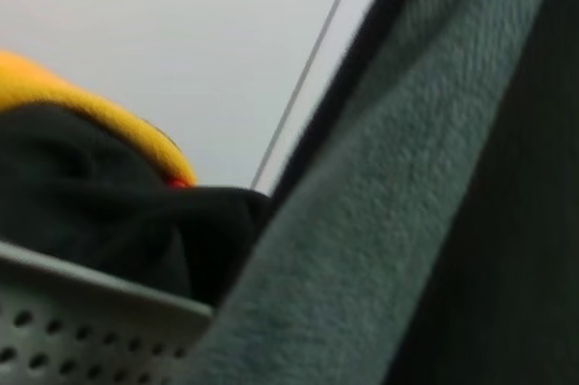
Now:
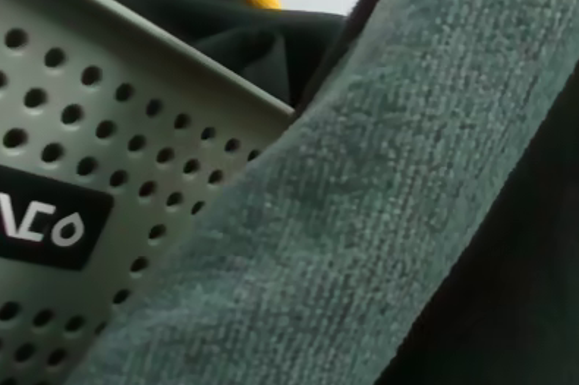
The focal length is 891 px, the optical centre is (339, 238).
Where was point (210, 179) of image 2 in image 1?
[116, 379]
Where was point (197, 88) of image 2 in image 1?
[95, 303]
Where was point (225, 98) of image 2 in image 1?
[124, 306]
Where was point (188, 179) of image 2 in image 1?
[93, 384]
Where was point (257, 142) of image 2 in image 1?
[159, 338]
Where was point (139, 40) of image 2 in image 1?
[35, 273]
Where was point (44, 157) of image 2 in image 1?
out of view
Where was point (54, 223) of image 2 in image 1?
out of view
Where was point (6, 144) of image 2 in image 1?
out of view
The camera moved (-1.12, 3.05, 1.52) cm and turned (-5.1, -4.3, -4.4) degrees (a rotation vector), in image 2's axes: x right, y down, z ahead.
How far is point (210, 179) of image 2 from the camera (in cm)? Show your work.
Match in image 1: (116, 379)
Lens distortion: small
Without the rotation = (116, 379) rotated by (5.1, 4.3, 4.4) degrees = (181, 283)
Parallax in y = 283 - 179 = 104 px
Pixels from centre = 283 - 238 = 45 px
Depth = (focal length × move down - pixels from centre × move ahead) / parallax = (891 × 3.05 - 45 × 1.52) / 104 = (2717.55 - 68.4) / 104 = 2649.15 / 104 = 25.5 cm
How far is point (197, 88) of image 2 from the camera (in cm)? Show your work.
Match in image 1: (95, 303)
Lens distortion: small
Without the rotation = (95, 303) rotated by (5.1, 4.3, 4.4) degrees = (165, 207)
Parallax in y = 207 - 88 = 119 px
Pixels from centre = 207 - 238 = -31 px
Depth = (focal length × move down - pixels from centre × move ahead) / parallax = (891 × 3.05 - (-31) × 1.52) / 119 = (2717.55 - (-47.12)) / 119 = 2764.67 / 119 = 23.2 cm
